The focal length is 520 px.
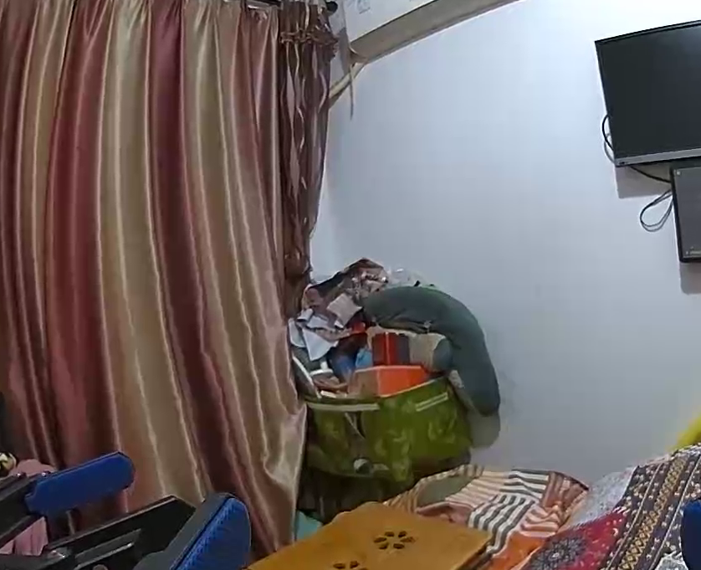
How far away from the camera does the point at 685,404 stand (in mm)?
1336

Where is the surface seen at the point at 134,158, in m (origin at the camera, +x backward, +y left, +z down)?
(-1.758, 0.810, -0.476)

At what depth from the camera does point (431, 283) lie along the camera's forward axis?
2055 mm

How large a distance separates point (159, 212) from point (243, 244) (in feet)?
1.19

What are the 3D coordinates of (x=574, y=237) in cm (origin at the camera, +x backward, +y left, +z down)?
(-160.4, -73.3, -17.3)

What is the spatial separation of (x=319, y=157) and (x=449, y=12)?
35.01 inches

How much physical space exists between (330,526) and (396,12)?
1902mm

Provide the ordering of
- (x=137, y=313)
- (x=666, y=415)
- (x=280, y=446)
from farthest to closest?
(x=280, y=446)
(x=137, y=313)
(x=666, y=415)

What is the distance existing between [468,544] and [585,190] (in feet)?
3.96

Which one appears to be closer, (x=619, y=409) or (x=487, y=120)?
(x=619, y=409)

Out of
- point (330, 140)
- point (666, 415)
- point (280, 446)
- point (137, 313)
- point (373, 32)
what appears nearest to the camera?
point (666, 415)

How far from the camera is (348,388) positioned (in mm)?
1789

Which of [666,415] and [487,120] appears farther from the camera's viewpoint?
[487,120]

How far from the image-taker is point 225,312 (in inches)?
74.82

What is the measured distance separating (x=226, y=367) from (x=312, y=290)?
1.873 feet

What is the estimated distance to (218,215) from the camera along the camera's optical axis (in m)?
1.96

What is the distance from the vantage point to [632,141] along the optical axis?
136.8 centimetres

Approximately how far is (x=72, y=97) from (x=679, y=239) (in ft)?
6.84

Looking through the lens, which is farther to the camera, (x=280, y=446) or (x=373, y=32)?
(x=373, y=32)

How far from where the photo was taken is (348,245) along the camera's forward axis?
239.4cm

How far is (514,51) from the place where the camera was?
1.71 meters

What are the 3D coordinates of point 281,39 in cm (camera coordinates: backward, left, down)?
(-229.1, 37.9, -117.8)

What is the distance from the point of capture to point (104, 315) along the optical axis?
1.57 metres
